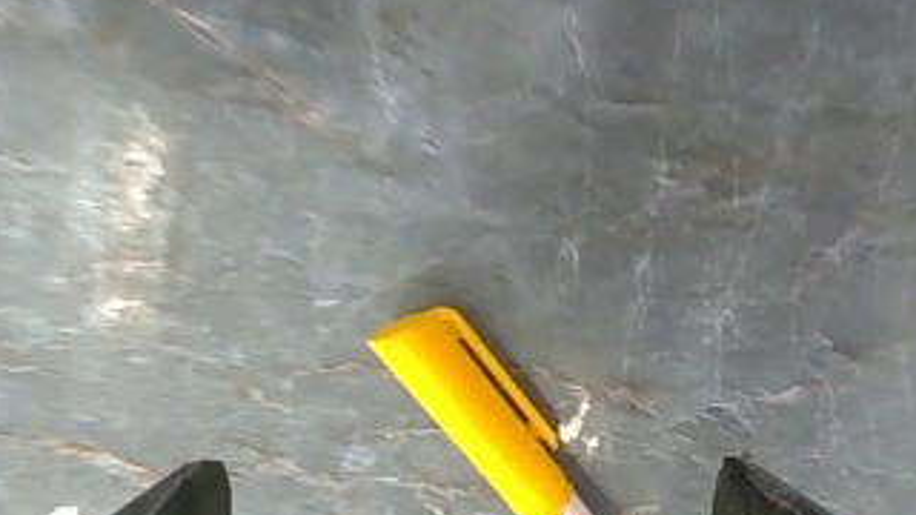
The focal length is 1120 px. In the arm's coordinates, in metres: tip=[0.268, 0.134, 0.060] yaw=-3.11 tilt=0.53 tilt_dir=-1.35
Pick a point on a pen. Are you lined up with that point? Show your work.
Pen: pixel (562, 510)
Going straight down, the gripper lands at: (496, 367)
Gap right in the picture ≈ 0.011 m
Gap up in the picture ≈ -0.024 m
Picture right, in the arm's axes = (cos(yaw), sin(yaw)) = (cos(-3.11), sin(-3.11)) = (-1.000, -0.032)
Picture up, in the arm's axes = (-sin(yaw), cos(yaw)) = (0.032, -1.000)
Move = gap right × picture right + gap up × picture up = 0.011 × (-1.000, -0.032) + (-0.024) × (0.032, -1.000) = (-0.012, 0.024) m
New position = tip + move = (0.268, 0.134) + (-0.012, 0.024) = (0.256, 0.158) m
Length of the move = √((-0.012)² + 0.024²) = 0.027 m
Lined up (within 0.02 m)? 0.027 ≥ 0.02, so no
